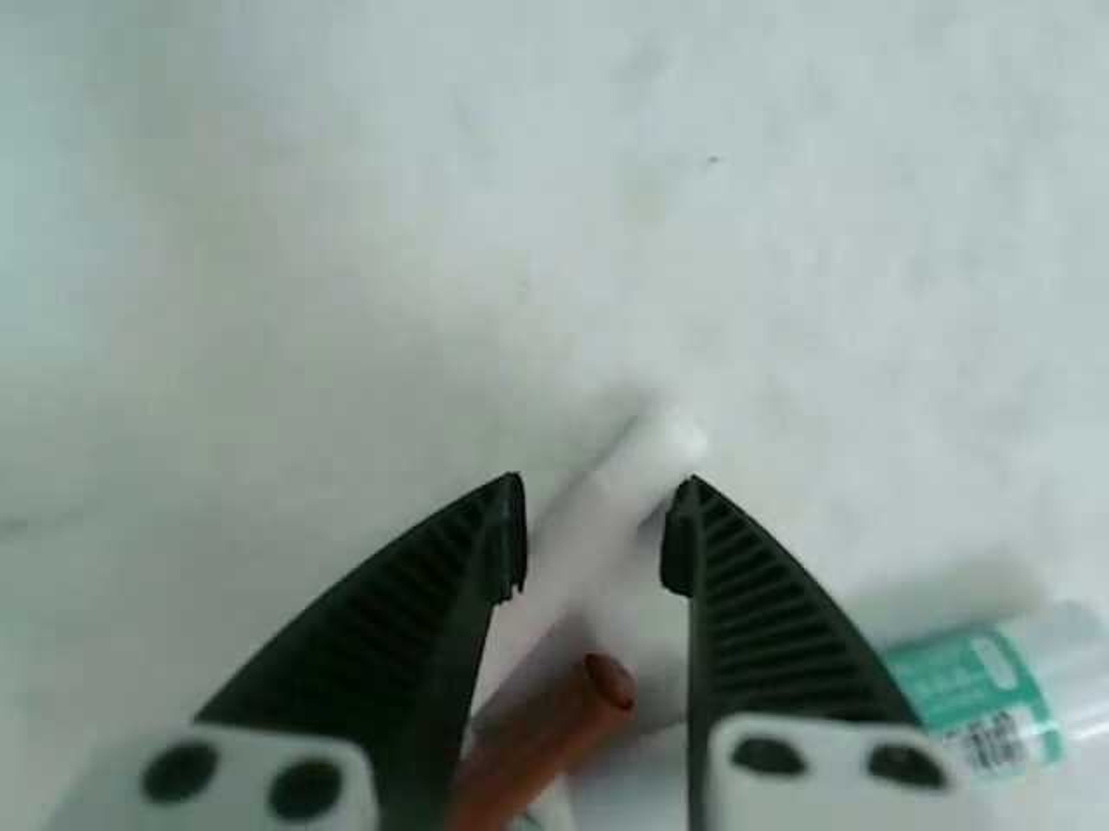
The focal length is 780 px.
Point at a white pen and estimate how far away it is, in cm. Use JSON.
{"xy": [633, 464], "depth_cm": 15.0}
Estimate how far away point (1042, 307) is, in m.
0.145
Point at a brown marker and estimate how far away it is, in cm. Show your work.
Location: (546, 736)
Edge pixels: (505, 713), (557, 776)
Apparent size = sqrt((557 - 505)^2 + (776 - 713)^2) = 82 px
Real size ≈ 1.6 cm
Depth = focal length * real size / apparent size = 780 * 1.6 / 82 = 15.2 cm
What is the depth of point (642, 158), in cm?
14.6
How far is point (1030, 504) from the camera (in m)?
0.147
